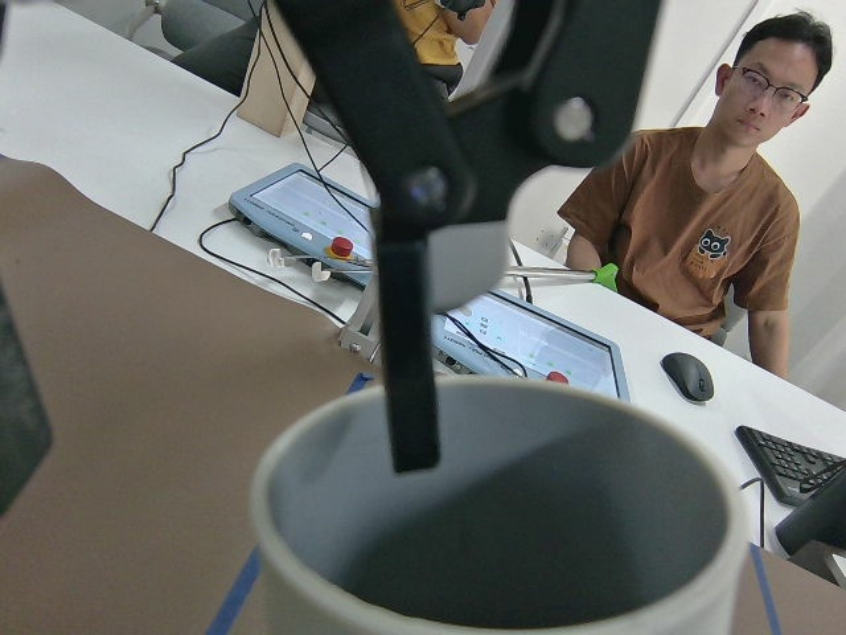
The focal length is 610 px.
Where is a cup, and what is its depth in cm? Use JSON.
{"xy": [569, 515], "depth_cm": 14.3}
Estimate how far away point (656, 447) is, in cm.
12.6
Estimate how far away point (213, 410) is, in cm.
43.8
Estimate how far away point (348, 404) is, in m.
0.132
